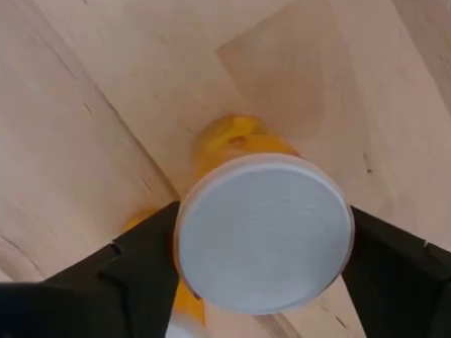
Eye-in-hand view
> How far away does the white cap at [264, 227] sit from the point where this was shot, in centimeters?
8.0 centimeters
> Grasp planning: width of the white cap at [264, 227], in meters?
0.044 meters
